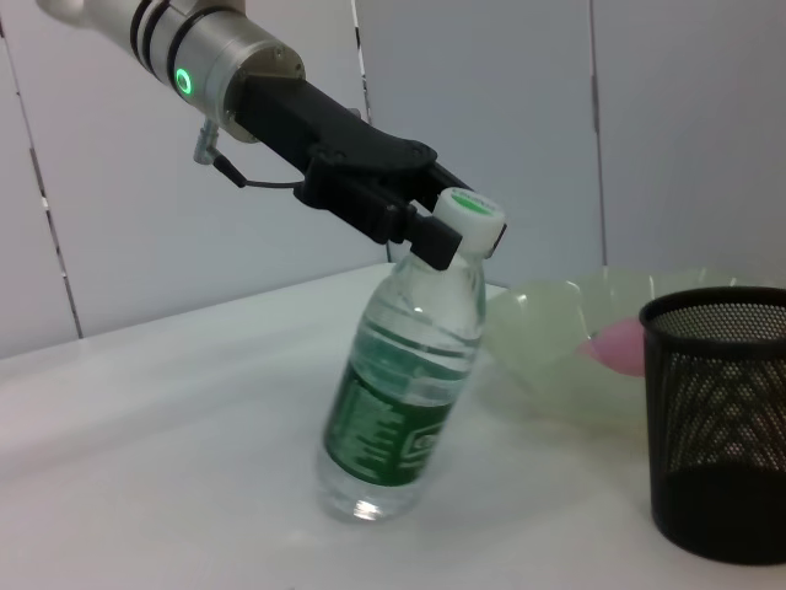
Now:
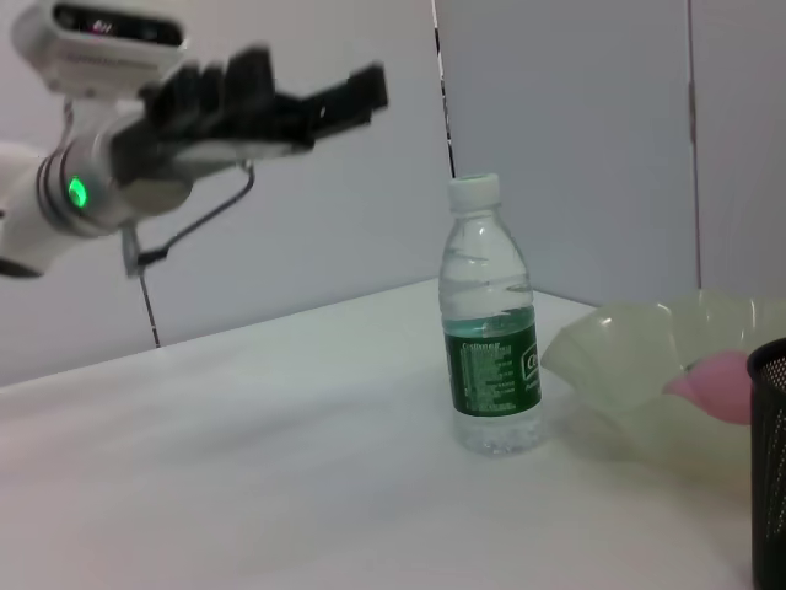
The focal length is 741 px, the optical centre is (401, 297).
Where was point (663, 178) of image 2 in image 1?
[571, 167]
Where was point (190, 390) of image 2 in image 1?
[118, 376]
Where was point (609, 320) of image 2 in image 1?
[524, 296]
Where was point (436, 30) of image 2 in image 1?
[357, 28]
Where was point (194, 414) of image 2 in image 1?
[123, 398]
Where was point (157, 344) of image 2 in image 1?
[80, 335]
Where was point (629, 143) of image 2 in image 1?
[540, 134]
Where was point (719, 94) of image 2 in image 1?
[618, 87]
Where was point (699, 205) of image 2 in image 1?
[603, 191]
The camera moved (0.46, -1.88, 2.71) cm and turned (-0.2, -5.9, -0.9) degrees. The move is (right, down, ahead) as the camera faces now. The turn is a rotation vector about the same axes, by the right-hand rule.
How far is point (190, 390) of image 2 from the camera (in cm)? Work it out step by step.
Same point in image 1: (118, 376)
Lens distortion: small
With the camera's turn undone = (118, 376) rotated by (0.2, 5.9, 0.9) degrees = (201, 367)
Shift in y = 367 − 390 = -23 px
Pixels from centre = 367 − 297 = 70 px
Depth = (focal length × move down − pixels from centre × move ahead) / shift = (741 × (-1.88) − 70 × 2.71) / (-23) = (-1393.08 − 189.7) / (-23) = -1582.78 / (-23) = 68.8 cm
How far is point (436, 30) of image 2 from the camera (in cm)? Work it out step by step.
Same point in image 1: (357, 28)
Lens distortion: small
With the camera's turn undone = (357, 28) rotated by (0.2, 5.9, 0.9) degrees = (438, 25)
Shift in y = 25 − 30 = -5 px, too small to triangulate
Depth by eye ≈ 90.4 cm
